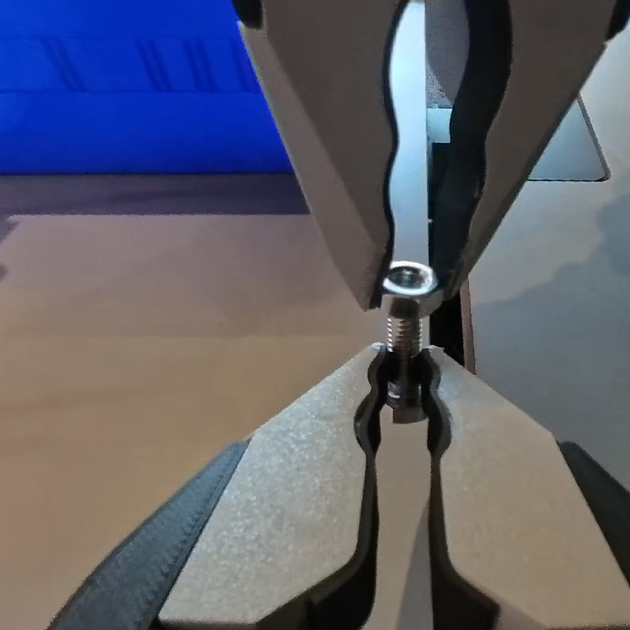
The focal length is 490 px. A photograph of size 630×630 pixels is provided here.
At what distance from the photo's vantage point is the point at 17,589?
0.18 meters

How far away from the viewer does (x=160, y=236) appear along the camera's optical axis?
30.8 centimetres

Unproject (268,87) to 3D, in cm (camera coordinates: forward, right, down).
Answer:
(9.5, -0.6, -3.8)

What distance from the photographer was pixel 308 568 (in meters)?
0.07

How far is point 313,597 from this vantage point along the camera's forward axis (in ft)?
0.21

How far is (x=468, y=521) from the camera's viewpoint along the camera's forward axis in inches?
2.80

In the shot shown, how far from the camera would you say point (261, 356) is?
23.5cm

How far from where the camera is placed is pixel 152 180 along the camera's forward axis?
350 mm

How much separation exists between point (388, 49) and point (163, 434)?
171mm

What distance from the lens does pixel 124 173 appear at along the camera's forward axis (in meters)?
0.36

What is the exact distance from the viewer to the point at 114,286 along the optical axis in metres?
0.28

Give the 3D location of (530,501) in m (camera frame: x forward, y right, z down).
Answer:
(0.073, 0.036, 0.031)

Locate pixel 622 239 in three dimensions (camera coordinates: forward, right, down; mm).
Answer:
(257, 172, -42)
